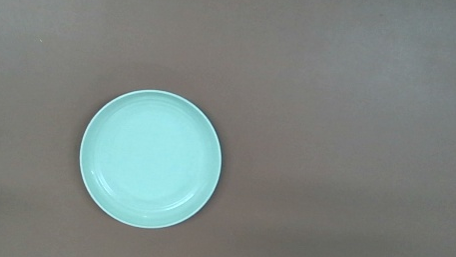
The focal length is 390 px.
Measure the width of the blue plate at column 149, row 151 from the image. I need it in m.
about 0.198 m

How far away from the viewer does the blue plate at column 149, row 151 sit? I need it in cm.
about 55.9 cm

